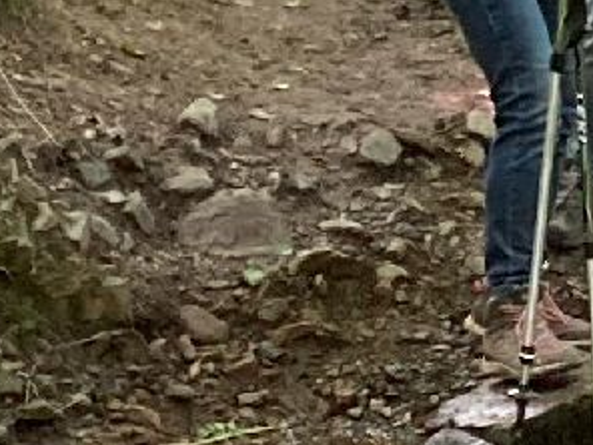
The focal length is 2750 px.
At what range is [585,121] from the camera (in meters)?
5.40

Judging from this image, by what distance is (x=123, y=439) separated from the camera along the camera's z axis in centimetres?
660

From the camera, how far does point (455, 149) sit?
26.0 feet

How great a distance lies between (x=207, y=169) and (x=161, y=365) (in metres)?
0.95

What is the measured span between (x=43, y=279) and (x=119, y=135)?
0.96m

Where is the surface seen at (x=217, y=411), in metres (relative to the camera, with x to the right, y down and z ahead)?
(-0.19, 0.47, 6.83)

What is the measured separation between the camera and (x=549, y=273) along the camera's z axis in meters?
6.92

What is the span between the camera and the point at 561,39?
4512 mm

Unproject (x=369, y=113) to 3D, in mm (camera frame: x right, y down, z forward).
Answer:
(220, -323, 8160)

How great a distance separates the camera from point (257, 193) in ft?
24.9

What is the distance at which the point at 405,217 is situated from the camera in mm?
7604

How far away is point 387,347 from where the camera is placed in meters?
7.11

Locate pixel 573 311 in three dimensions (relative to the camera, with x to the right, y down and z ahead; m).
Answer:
(0.69, 0.22, 6.84)

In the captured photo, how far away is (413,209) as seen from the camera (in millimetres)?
7637
